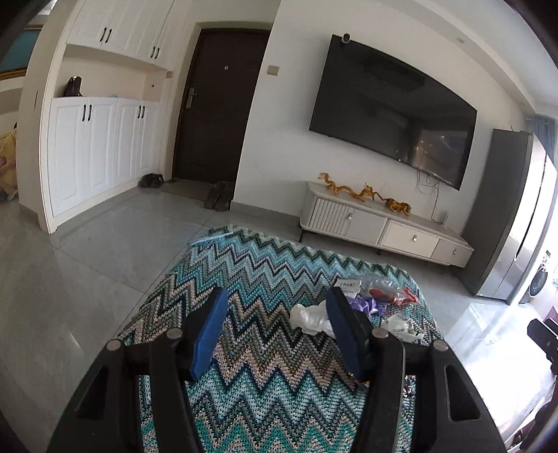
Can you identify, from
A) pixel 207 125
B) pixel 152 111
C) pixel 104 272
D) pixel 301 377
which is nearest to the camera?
pixel 301 377

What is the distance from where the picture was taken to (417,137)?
1473 millimetres

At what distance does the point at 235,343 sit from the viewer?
27.9 centimetres

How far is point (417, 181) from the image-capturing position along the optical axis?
1.671 meters

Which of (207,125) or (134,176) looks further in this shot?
(207,125)

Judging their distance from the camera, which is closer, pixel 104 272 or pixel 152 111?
pixel 104 272

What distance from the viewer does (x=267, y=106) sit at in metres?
1.564

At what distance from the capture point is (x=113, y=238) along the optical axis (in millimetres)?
1157

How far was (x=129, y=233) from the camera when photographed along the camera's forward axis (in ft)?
4.121

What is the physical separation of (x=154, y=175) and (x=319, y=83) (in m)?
1.950

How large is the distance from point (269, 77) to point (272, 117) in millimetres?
366

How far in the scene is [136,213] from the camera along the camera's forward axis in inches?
60.16

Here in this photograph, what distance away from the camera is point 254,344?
0.287 meters

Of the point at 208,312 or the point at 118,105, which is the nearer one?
the point at 208,312

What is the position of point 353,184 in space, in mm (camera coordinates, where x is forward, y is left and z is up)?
(1715, -616, 353)

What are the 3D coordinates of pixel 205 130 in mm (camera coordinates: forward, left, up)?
(2231, 840, 1115)

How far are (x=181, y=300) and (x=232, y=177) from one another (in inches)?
87.24

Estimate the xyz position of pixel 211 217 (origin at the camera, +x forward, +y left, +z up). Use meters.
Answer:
(1.734, 0.552, 0.078)

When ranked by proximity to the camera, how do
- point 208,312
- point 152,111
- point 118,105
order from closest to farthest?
point 208,312 < point 118,105 < point 152,111

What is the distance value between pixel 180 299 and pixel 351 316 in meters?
0.315

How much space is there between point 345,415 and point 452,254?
2121 mm

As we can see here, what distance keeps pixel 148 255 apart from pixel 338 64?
1898 millimetres

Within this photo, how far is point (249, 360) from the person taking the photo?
0.847ft
